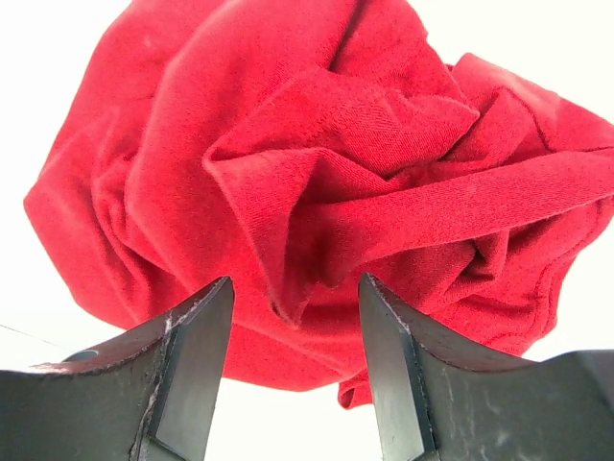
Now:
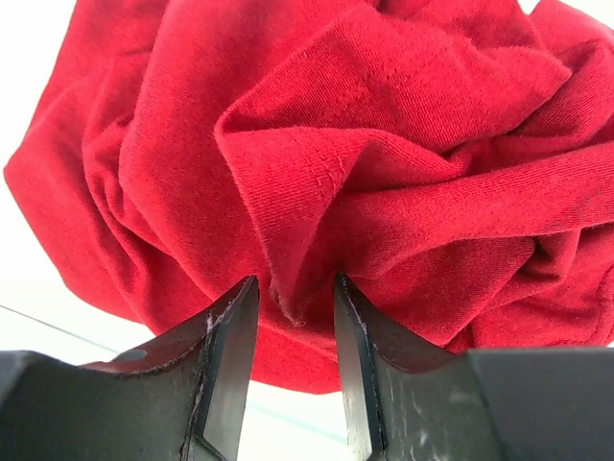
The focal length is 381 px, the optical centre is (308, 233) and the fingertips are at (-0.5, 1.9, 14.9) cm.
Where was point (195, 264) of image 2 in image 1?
[189, 276]
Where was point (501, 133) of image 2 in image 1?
[432, 160]
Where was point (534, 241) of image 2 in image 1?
[473, 247]
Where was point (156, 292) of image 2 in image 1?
[156, 304]
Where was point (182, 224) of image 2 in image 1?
[178, 241]
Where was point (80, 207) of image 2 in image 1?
[88, 232]
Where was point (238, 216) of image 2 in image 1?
[225, 234]
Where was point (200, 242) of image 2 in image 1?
[193, 256]
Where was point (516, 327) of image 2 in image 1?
[466, 323]
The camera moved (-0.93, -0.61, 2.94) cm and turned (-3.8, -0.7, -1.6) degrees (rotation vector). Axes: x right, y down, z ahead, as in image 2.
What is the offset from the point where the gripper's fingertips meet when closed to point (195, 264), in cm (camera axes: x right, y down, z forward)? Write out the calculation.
In image 1: (189, 276)
Lens distortion: small
Without the rotation = (189, 276) rotated by (3.8, 0.7, 1.6) degrees = (194, 247)
Shift in y = 247 − 264 = -17 px
Pixels from centre = 247 − 233 = 14 px
Depth = (focal length × move down − pixels from centre × move ahead) / shift = (381 × (-0.61) − 14 × 2.94) / (-17) = (-232.41 − 41.16) / (-17) = -273.57 / (-17) = 16.1 cm
Right of the camera = (x − centre x) × depth / focal length = (195 − 308) × 16.1 / 381 = -4.8 cm
Down from the camera = (y − centre y) × depth / focal length = (264 − 233) × 16.1 / 381 = 1.3 cm
From the fingertips = (right, down, depth) − fingertips = (-4.8, 1.3, 16.1) − (-0.5, 1.9, 14.9) = (-4.3, -0.6, 1.2) cm
Between the fingers? maybe
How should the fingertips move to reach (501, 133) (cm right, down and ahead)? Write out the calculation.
In image 1: (432, 160)
Lens distortion: small
Without the rotation = (432, 160) rotated by (3.8, 0.7, 1.6) degrees = (441, 137)
Shift in x = 441 − 501 = -60 px
Pixels from centre = 441 − 308 = 133 px
Depth = (focal length × move right − pixels from centre × move ahead) / shift = (381 × (-0.93) − 133 × 2.94) / (-60) = (-354.33 − 391.02) / (-60) = -745.35 / (-60) = 12.4 cm
Right of the camera = (x − centre x) × depth / focal length = (501 − 308) × 12.4 / 381 = 6.3 cm
Down from the camera = (y − centre y) × depth / focal length = (133 − 233) × 12.4 / 381 = -3.3 cm
From the fingertips = (right, down, depth) − fingertips = (6.3, -3.3, 12.4) − (-0.5, 1.9, 14.9) = (6.8, -5.2, -2.5) cm
Between the fingers? no
